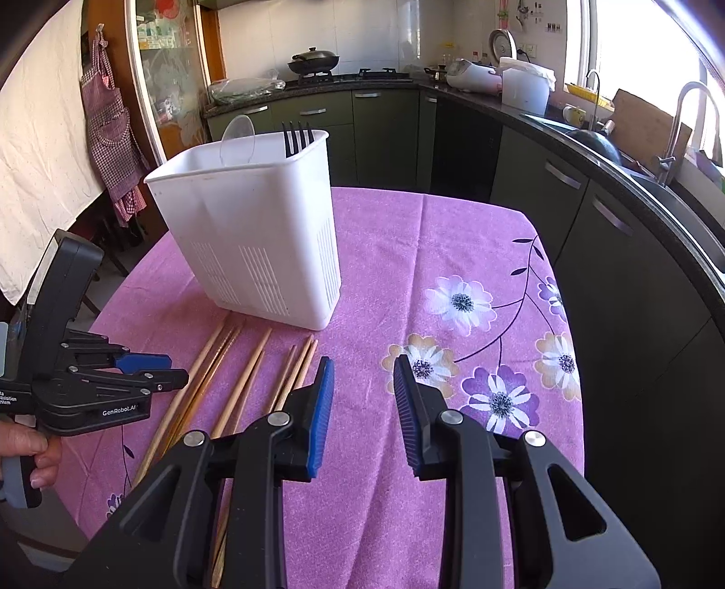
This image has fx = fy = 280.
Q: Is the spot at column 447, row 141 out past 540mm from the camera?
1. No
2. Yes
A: 2
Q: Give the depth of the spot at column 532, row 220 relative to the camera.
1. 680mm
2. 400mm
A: 1
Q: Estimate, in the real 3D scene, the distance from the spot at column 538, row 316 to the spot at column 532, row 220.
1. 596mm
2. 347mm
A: 1
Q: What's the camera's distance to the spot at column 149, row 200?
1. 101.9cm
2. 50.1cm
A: 1
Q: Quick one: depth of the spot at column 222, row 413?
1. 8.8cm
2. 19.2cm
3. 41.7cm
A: 2
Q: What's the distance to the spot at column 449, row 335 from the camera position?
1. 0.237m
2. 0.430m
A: 1
